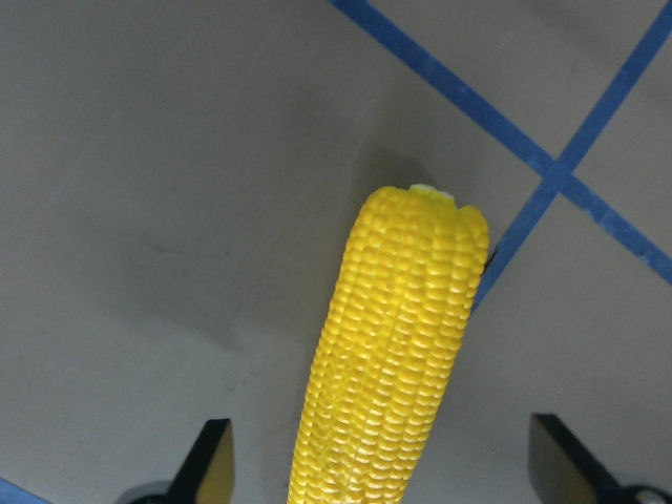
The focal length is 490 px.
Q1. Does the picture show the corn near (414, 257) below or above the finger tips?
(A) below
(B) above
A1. (B)

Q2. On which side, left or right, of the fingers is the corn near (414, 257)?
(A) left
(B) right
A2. (B)

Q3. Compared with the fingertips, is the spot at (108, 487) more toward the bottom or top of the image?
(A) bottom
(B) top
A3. (A)

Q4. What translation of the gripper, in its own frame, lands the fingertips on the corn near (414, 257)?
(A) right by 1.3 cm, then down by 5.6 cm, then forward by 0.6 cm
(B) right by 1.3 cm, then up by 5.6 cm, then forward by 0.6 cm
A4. (B)

